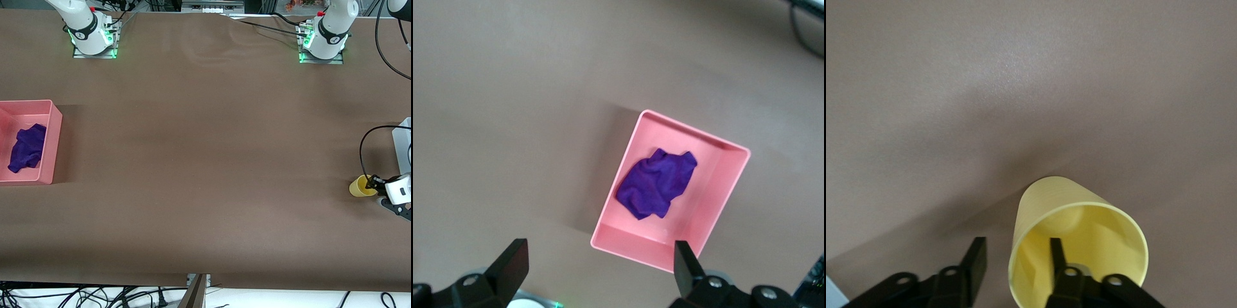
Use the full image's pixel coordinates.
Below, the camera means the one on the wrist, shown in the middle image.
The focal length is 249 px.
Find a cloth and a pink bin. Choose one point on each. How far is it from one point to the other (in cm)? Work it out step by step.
Cloth: at (657, 183), depth ≈ 57.7 cm
Pink bin: at (631, 248), depth ≈ 58.5 cm
Offset in the image plane ≈ 16.5 cm
Depth offset = 58.5 - 57.7 = 0.8 cm
Distance = sqrt(offset in the image plane^2 + depth offset^2) = sqrt(16.5^2 + 0.8^2) = 16.5 cm
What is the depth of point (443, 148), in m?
0.591
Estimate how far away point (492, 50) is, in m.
0.545
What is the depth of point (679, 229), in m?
0.645
